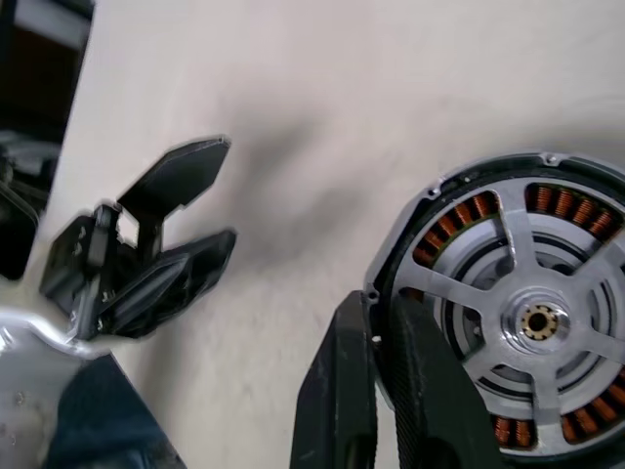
The depth at pixel column 312, row 325 is 19.2 cm.
The nearer to the camera, of the spoked rotor located at column 503, row 314 and pixel column 446, row 402, is pixel column 446, row 402.
Between pixel column 262, row 358 and pixel column 470, row 117, the one closer to the camera is pixel column 470, row 117.
distance from the spoked rotor located at column 503, row 314 to pixel column 380, row 303 is roughly 2.9 cm
Pixel column 417, row 305 appears at a camera distance of 8.4 cm.
